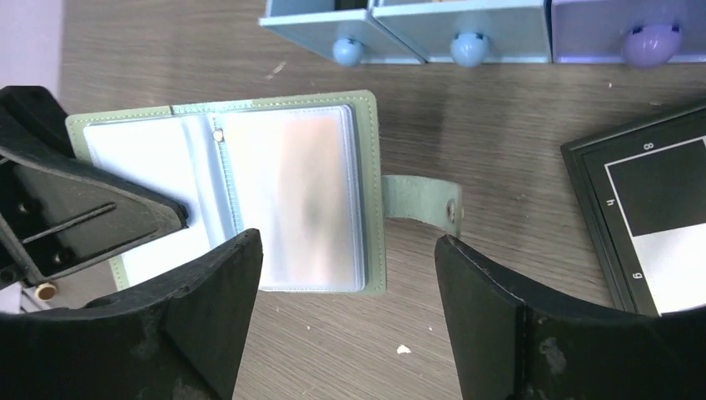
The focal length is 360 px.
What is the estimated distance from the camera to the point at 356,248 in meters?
0.173

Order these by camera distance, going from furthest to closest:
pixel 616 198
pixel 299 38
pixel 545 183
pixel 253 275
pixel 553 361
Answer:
pixel 299 38, pixel 545 183, pixel 616 198, pixel 253 275, pixel 553 361

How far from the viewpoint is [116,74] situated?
0.431 m

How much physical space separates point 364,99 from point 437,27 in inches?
2.28

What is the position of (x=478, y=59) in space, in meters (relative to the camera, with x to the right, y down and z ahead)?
(0.063, -0.072, 0.182)

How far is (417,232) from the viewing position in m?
0.242

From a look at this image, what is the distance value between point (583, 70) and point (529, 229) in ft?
0.297

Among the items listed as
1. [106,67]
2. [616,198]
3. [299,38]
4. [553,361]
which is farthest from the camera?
[106,67]

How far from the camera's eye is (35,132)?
189 mm

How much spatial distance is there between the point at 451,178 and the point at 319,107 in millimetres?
109

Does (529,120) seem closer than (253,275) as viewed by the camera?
No

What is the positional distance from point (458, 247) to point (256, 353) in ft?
0.872

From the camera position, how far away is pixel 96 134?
0.177m

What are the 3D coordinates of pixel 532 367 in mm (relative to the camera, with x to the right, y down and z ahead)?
(34, 32, 69)

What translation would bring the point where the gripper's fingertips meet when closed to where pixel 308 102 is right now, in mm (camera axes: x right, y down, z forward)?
(-18, -61, 10)

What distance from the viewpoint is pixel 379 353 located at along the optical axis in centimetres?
26.0

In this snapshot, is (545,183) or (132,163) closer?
(132,163)

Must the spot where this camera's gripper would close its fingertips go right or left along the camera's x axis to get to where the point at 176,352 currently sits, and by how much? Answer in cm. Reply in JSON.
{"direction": "left", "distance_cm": 3.6}

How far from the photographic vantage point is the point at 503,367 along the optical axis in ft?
0.272

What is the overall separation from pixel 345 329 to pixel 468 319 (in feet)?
0.598

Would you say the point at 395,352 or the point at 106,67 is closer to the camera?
the point at 395,352

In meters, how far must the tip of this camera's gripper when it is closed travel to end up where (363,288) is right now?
0.040

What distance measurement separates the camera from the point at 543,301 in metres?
0.078

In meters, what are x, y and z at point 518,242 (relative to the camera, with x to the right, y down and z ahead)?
(0.096, 0.024, 0.210)

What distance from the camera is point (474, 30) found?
6.80 inches

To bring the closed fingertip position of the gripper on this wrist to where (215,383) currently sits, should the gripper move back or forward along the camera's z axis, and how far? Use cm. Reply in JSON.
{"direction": "back", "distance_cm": 4.9}

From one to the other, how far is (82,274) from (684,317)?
626 millimetres
